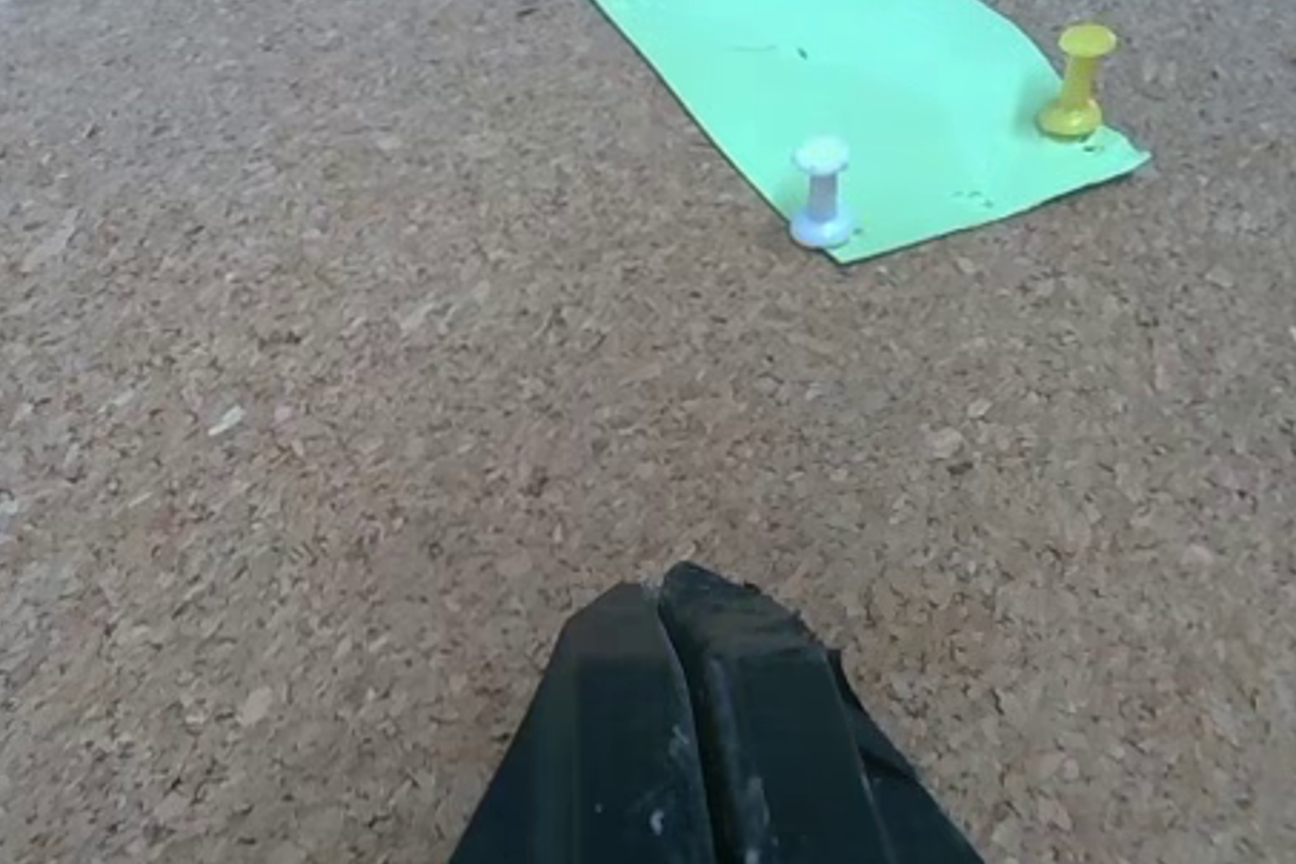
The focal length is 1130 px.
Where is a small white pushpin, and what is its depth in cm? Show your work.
Pixel: (822, 227)
Opposite edges: (822, 138), (822, 247)
Span in pixels = 247 - 138 = 109 px
Physical span ≈ 1.4 cm
Depth = focal length * physical span / span in pixels = 1130 * 1.4 / 109 = 14.5 cm
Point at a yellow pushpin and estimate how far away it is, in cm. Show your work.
Pixel: (1071, 115)
Opposite edges: (1067, 139), (1088, 23)
Span in pixels = sqrt((1088 - 1067)^2 + (139 - 23)^2) = 118 px
Physical span ≈ 1.5 cm
Depth = focal length * physical span / span in pixels = 1130 * 1.5 / 118 = 14.4 cm
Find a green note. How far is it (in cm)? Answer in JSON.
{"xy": [791, 41], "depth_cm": 17.2}
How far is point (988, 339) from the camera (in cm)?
13.1
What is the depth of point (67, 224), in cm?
14.6
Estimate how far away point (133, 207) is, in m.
0.148
